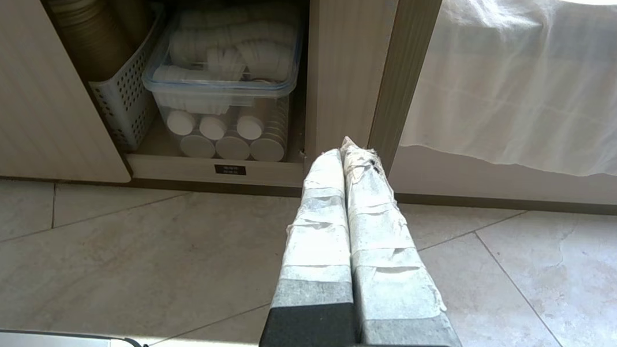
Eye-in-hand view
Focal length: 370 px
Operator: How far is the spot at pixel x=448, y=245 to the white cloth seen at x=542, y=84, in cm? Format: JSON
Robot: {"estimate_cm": 38.6}
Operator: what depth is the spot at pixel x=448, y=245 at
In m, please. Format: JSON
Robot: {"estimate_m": 0.825}
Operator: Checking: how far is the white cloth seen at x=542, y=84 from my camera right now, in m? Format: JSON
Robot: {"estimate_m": 0.604}
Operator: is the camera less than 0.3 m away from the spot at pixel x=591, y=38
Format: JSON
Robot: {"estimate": false}
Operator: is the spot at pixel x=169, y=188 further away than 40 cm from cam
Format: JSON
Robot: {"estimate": true}
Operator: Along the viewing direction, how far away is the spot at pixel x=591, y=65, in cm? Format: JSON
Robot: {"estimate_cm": 57.3}
